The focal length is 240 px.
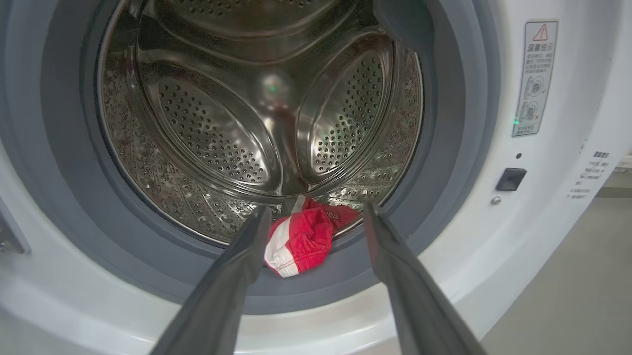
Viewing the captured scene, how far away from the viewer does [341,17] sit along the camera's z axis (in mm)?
406

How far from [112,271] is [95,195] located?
65 mm

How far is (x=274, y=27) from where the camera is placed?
0.41m

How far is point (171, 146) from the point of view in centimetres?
51.7

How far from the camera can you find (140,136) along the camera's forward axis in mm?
428

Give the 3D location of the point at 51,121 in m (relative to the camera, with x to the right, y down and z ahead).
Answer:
(-0.165, -0.044, 0.140)

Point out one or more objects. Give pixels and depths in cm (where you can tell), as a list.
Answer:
- grey ring [64, 197]
- drum [217, 142]: 53.0 cm

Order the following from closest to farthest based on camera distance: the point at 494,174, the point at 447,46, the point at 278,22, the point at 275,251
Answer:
the point at 447,46
the point at 494,174
the point at 275,251
the point at 278,22

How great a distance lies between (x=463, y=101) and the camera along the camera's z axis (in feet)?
0.55

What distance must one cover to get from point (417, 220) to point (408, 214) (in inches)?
0.58

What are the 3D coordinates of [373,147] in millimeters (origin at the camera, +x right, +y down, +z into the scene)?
(133, -101, 555)

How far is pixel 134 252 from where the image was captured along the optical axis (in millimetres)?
199

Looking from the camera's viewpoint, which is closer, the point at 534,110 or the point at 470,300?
the point at 534,110

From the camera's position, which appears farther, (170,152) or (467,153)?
(170,152)

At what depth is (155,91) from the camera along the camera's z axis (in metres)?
0.46

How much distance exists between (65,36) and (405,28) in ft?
0.73

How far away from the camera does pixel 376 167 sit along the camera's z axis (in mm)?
520

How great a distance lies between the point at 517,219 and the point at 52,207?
15.32 inches
